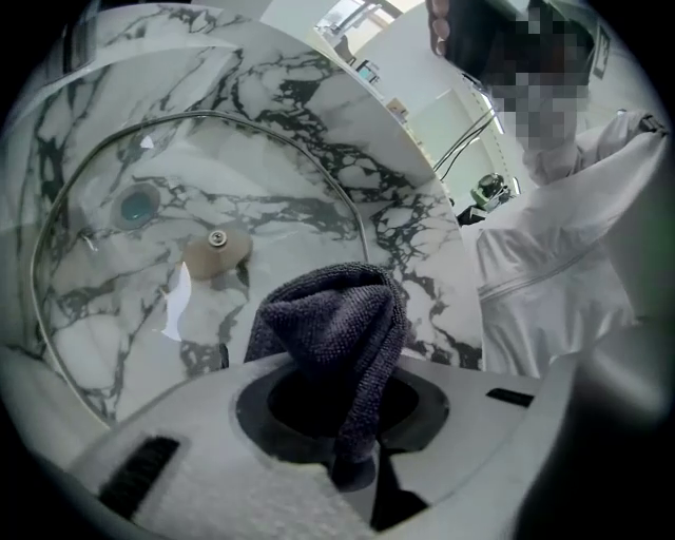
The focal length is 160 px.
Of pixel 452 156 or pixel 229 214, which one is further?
pixel 452 156

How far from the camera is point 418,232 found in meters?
0.167

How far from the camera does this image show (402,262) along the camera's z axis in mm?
165

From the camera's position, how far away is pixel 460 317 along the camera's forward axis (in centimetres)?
9.5

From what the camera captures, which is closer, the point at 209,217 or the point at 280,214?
the point at 209,217

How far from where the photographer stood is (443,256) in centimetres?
12.8

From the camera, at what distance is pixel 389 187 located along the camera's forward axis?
0.224 meters

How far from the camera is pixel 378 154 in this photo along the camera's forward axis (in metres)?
0.188

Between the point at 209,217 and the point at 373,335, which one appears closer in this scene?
the point at 373,335

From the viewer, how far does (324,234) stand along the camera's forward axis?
0.238m

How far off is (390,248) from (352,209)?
125 millimetres

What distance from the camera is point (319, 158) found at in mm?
213

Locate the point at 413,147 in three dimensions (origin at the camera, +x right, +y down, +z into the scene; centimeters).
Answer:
(10.0, -15.8, 16.6)

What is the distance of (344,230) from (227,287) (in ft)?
0.643

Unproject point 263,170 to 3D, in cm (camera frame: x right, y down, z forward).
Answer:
(-10.8, -14.2, 19.8)

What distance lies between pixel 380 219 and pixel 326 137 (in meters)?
0.147

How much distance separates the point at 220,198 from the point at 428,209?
247 millimetres

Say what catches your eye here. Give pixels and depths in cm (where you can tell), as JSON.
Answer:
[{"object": "glass pot lid", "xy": [128, 317]}, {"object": "dark cloth", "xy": [338, 317], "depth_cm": 6.9}]
